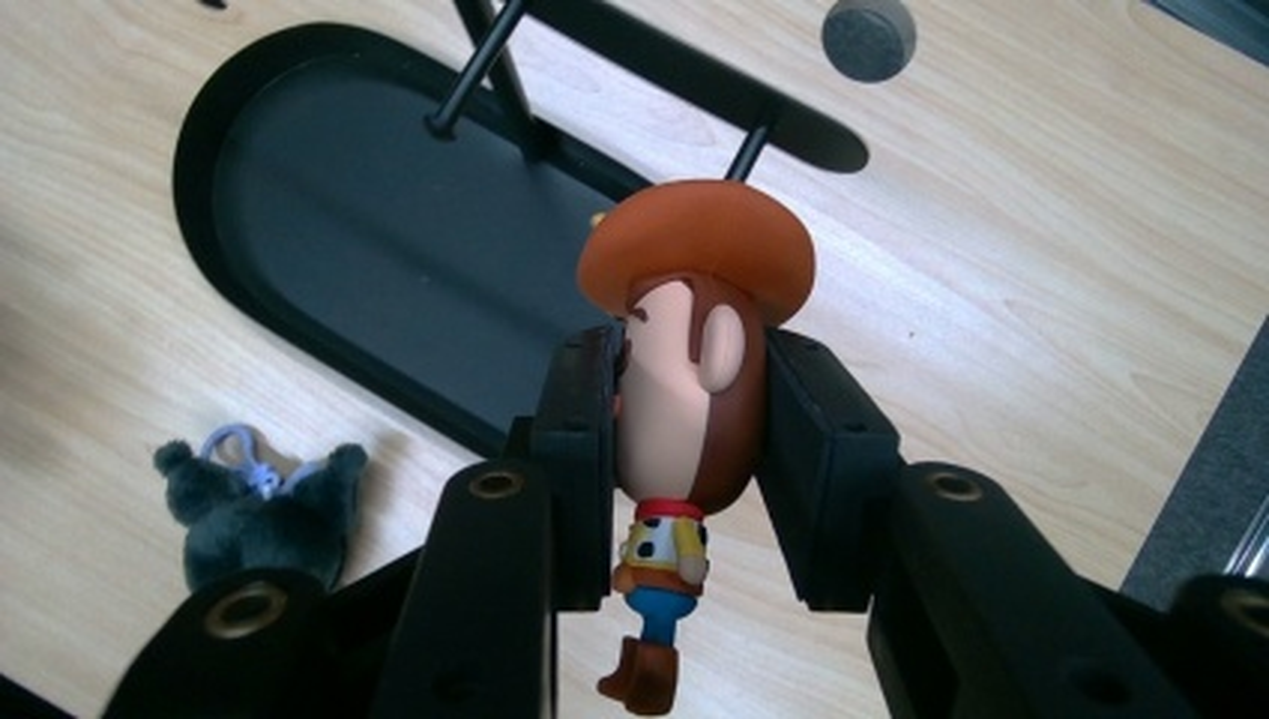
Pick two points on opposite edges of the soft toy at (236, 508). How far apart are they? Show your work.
True span ~ 8.4 cm
Edges: (171, 511), (353, 503)
Span in pixels = sqrt((353 - 171)**2 + (511 - 503)**2) = 182 px
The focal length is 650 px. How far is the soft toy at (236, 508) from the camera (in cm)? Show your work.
Distance = focal length * true span / span in pixels = 650 * 8.4 / 182 = 30.0 cm
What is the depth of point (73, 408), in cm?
34.1
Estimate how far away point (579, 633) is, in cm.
33.4
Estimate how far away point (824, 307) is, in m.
0.337
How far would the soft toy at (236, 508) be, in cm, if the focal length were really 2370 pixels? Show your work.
Distance = focal length * true span / span in pixels = 2370 * 8.4 / 182 = 109.4 cm
